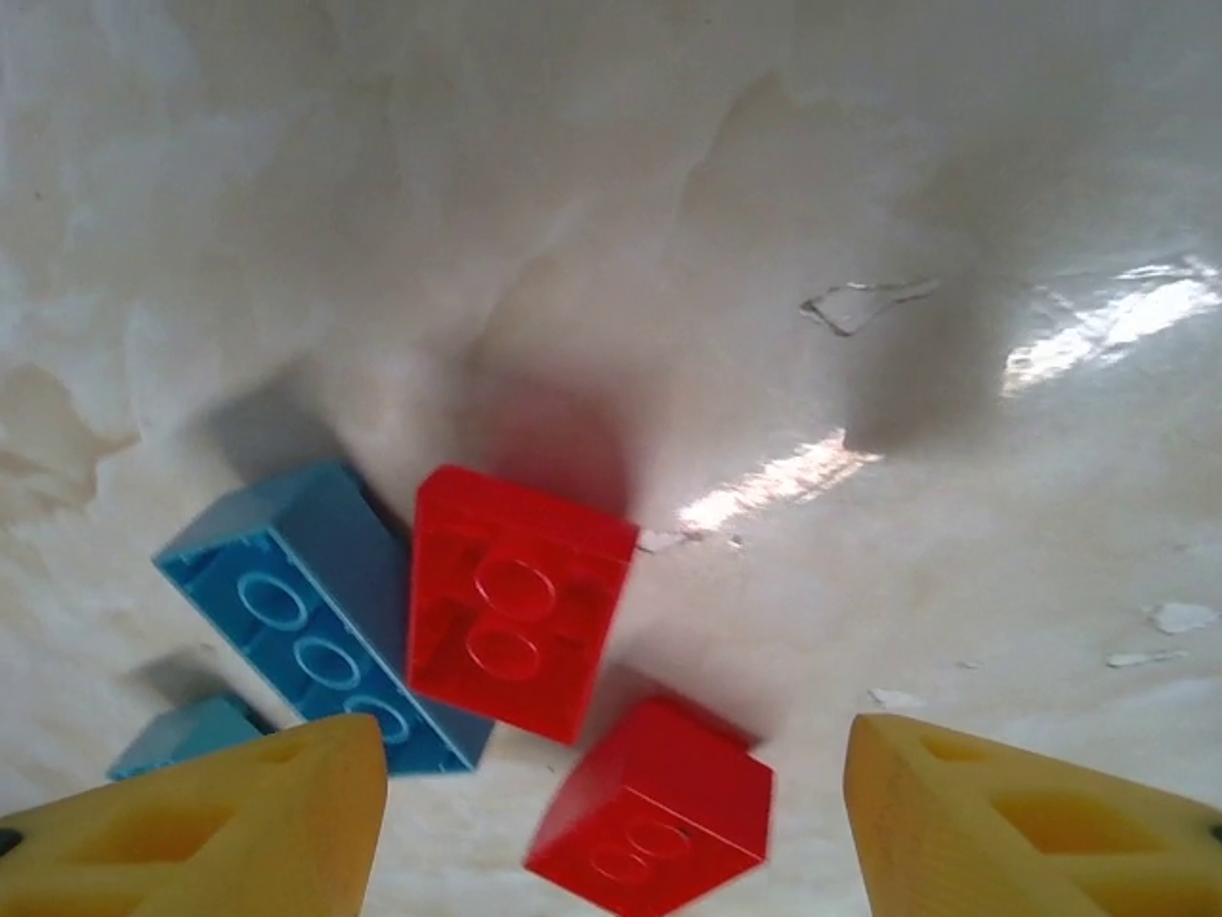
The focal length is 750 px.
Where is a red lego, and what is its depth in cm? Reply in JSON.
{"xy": [520, 572], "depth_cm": 11.2}
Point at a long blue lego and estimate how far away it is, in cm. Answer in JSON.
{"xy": [291, 564], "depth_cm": 12.7}
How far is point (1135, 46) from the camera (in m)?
0.08
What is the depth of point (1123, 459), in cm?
10.2
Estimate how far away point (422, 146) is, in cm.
10.1
